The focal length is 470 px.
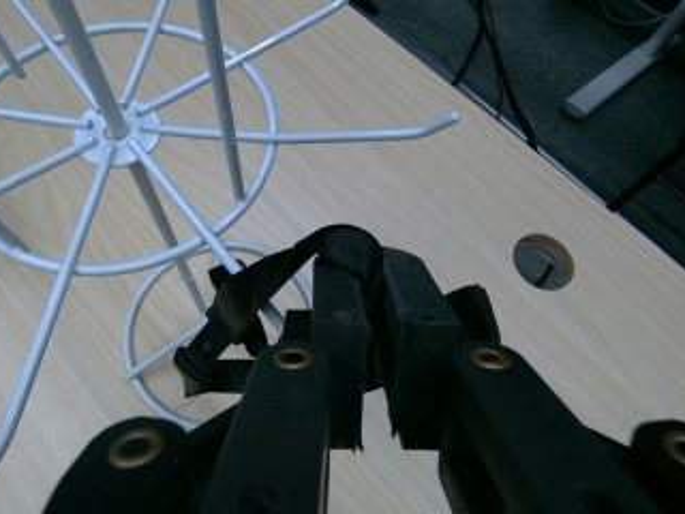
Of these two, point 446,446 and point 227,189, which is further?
point 227,189

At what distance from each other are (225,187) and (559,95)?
1230mm

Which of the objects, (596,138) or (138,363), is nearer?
(138,363)

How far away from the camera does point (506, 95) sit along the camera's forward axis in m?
1.284

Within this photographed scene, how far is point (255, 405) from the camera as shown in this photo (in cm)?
6.2

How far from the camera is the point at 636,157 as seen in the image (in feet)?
4.075

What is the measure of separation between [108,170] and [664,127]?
1523 millimetres

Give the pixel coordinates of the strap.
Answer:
[242, 294]

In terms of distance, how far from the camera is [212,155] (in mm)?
390

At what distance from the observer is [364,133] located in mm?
141

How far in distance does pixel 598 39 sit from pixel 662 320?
137.0 cm

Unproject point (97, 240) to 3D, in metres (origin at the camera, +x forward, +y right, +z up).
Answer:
(0.346, -0.187, 0.012)

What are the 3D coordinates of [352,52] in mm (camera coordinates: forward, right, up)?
(457, 9, 201)

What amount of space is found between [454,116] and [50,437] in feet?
1.011

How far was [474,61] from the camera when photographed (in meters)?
1.345

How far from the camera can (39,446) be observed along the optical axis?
0.284m

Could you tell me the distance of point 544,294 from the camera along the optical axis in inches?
14.32

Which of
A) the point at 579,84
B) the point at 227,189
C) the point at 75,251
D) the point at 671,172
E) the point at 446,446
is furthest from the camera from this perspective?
the point at 579,84
